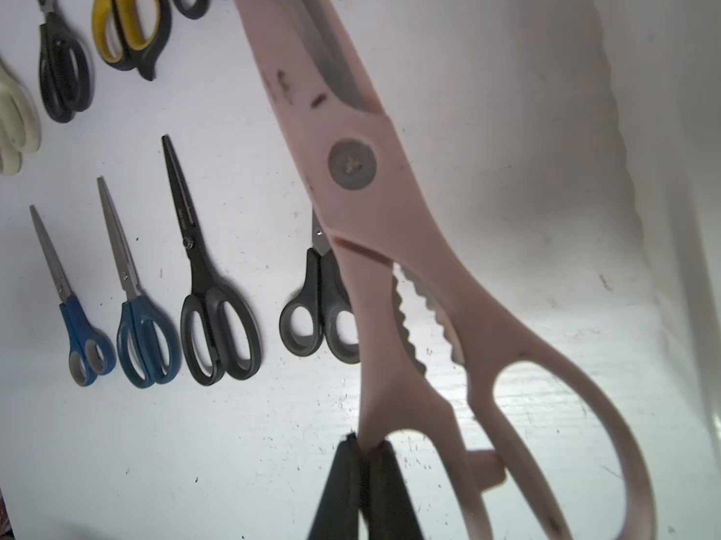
Of the surface at (97, 142) and the surface at (59, 252), the camera is closer to the surface at (97, 142).
The distance of the surface at (153, 94) from the surface at (188, 452) is about 26.7 cm.
The camera's distance to the surface at (153, 94) is greater than its distance to the surface at (377, 158) by 16.6 cm.
Out of the surface at (357, 266) and the surface at (188, 452), closest to the camera is the surface at (357, 266).
The surface at (291, 319) lies at roughly 21.7 cm from the camera.
